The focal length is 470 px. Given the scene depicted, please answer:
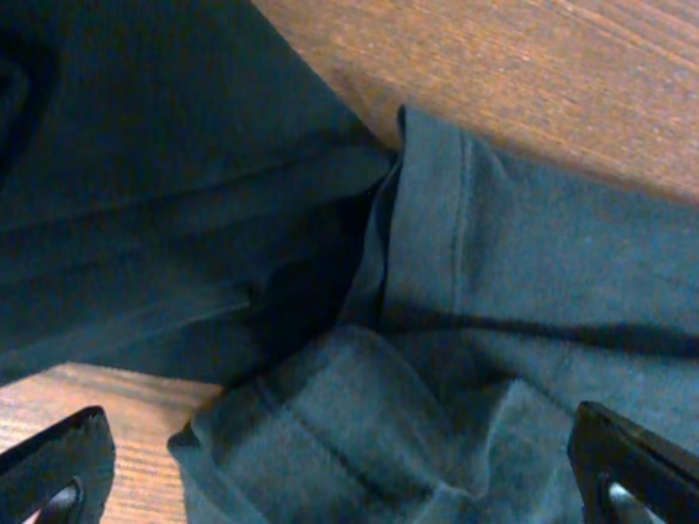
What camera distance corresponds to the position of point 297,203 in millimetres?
131

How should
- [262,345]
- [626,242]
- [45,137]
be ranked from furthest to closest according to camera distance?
[626,242] > [262,345] > [45,137]

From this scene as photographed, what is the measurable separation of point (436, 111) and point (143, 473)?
0.481 ft

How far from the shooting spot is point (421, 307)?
0.141m

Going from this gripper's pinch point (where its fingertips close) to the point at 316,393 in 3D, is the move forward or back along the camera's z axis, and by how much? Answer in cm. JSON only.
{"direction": "forward", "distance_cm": 2.4}

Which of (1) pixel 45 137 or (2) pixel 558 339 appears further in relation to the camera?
(2) pixel 558 339

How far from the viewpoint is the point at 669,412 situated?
0.167m

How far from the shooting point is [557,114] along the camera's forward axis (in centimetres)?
16.9

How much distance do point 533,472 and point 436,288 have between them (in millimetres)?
64

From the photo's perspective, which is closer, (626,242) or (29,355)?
(29,355)

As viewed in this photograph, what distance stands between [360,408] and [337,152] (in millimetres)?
70

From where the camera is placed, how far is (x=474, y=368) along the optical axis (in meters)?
0.141

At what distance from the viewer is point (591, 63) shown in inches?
6.78

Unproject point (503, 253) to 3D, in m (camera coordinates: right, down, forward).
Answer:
(0.048, -0.003, 0.149)

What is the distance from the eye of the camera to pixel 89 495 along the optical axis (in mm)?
86

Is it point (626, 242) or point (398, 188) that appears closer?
point (398, 188)

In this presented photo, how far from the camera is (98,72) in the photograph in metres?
0.115

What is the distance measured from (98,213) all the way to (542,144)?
144 millimetres

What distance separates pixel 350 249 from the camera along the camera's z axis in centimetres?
14.2

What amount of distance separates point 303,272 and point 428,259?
37mm

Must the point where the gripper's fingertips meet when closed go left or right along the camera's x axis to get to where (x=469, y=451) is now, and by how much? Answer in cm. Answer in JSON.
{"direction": "right", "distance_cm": 3.3}

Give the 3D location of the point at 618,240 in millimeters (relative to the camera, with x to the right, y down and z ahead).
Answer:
(92, -7, 162)

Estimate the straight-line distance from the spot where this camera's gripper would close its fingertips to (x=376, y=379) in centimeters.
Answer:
2.8

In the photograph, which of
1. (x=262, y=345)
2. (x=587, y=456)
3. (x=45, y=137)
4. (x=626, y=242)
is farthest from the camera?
(x=626, y=242)

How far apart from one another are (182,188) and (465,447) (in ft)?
0.328

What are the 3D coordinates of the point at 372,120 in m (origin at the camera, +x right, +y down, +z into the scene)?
(0.007, -0.046, 0.155)

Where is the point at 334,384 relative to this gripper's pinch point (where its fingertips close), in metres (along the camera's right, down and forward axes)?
(-0.002, -0.003, 0.024)
